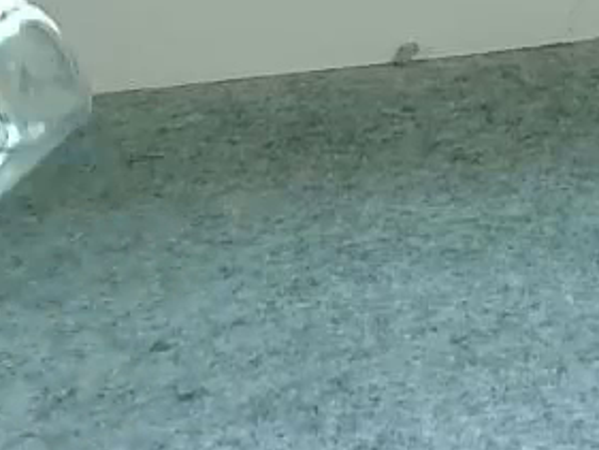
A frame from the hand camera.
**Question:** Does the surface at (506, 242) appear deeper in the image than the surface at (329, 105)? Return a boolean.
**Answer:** False

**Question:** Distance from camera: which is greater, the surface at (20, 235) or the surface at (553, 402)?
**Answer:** surface at (20, 235)

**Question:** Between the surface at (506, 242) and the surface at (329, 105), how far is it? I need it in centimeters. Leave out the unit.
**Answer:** 12.7

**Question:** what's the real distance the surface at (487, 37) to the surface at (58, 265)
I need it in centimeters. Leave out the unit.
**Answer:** 21.8

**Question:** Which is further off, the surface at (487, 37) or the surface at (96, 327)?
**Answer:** surface at (487, 37)

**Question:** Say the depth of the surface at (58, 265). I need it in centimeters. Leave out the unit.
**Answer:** 35.9

